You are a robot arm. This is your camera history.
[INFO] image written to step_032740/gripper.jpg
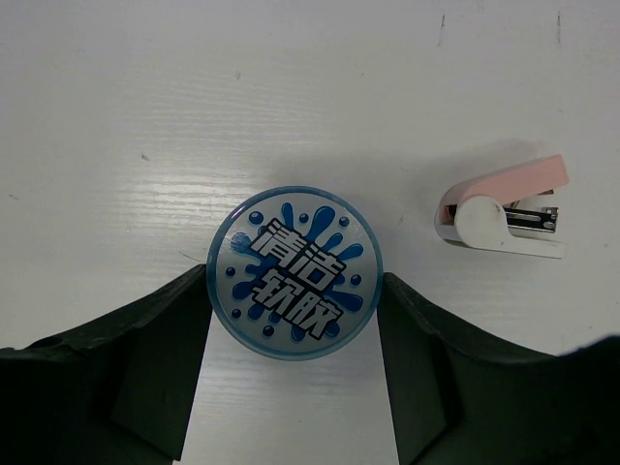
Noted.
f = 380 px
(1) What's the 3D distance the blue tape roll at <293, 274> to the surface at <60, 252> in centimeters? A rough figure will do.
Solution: approximately 14 cm
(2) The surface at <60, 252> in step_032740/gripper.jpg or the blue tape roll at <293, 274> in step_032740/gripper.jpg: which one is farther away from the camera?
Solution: the surface at <60, 252> in step_032740/gripper.jpg
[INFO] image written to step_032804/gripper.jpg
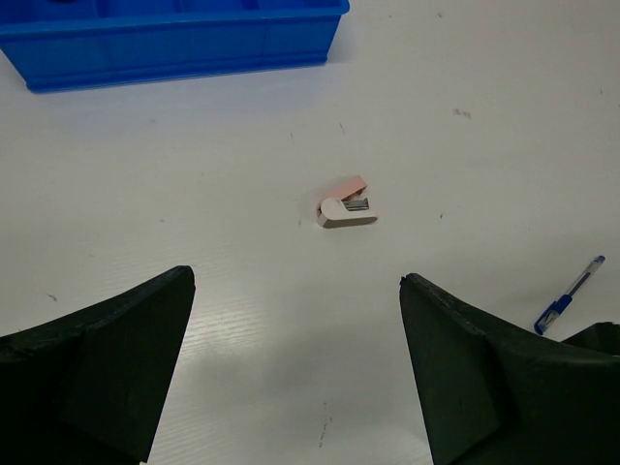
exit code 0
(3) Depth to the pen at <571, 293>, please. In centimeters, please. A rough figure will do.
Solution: approximately 46 cm
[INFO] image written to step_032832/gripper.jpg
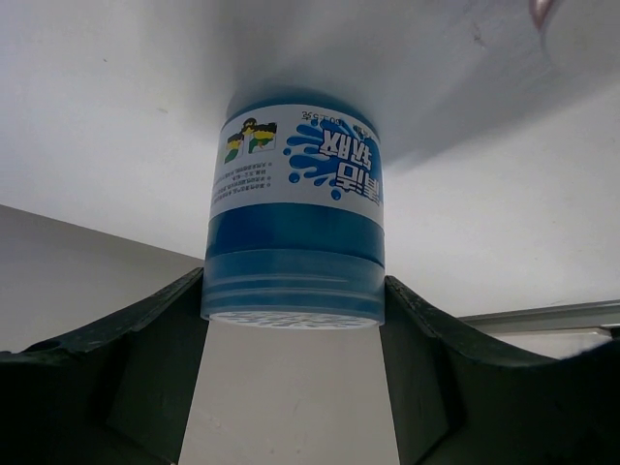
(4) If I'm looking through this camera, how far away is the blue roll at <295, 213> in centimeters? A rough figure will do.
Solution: approximately 11 cm
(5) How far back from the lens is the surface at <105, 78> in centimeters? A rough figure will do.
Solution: approximately 14 cm
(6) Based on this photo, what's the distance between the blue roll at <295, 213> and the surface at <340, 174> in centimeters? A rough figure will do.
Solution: approximately 2 cm
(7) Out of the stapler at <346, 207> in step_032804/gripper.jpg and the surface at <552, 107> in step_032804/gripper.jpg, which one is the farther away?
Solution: the surface at <552, 107> in step_032804/gripper.jpg
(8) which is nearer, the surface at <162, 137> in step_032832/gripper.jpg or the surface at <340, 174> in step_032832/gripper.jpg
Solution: the surface at <340, 174> in step_032832/gripper.jpg
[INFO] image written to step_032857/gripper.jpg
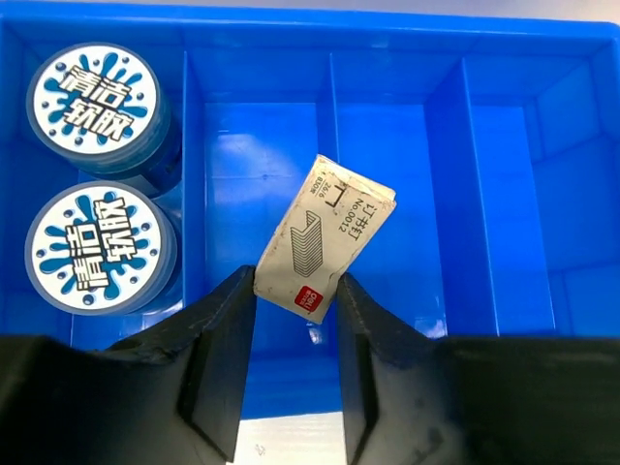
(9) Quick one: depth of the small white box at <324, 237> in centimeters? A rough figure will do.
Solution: approximately 13 cm
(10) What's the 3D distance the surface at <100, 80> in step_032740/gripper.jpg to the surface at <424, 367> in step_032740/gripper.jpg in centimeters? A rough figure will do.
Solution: approximately 20 cm
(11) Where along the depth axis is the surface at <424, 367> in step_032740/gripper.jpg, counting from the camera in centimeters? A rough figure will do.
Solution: approximately 9 cm
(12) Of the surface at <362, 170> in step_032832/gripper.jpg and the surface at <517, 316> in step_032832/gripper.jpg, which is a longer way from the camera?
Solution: the surface at <517, 316> in step_032832/gripper.jpg
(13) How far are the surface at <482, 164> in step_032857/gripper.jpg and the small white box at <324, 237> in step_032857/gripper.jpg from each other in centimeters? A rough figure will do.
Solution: approximately 20 cm
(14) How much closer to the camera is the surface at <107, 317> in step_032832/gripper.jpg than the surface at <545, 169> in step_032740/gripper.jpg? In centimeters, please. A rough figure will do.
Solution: 9 cm
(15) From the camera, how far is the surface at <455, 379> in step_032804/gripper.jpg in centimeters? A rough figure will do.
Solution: approximately 9 cm
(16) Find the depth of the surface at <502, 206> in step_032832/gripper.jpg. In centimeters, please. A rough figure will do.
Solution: approximately 19 cm
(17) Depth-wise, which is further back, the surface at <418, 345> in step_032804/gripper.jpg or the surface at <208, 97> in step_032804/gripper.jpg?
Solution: the surface at <208, 97> in step_032804/gripper.jpg
